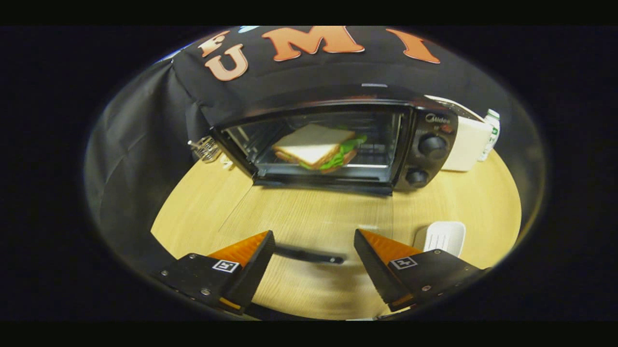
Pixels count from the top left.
<question>Is the door handle near [309, 255] nearer than 5.2 inches to the camera or not?
(A) No
(B) Yes</question>
<answer>(A)</answer>
<question>At what distance from the camera does the sandwich near [316, 149] appear?
(A) 10.4 inches
(B) 32.2 inches
(C) 18.3 inches</question>
<answer>(A)</answer>
<question>Say whether the point at [213, 235] sits closer to the lens than the point at [403, 255] does.
(A) Yes
(B) No</question>
<answer>(B)</answer>
<question>Can you tell how far the toaster oven near [337, 141] is from the camera?
(A) 5.0 inches
(B) 2.4 inches
(C) 10.3 inches</question>
<answer>(C)</answer>
<question>What's the range from the camera to the point at [414, 113]?
(A) 28.6 inches
(B) 8.9 inches
(C) 5.0 inches
(D) 15.9 inches</question>
<answer>(C)</answer>
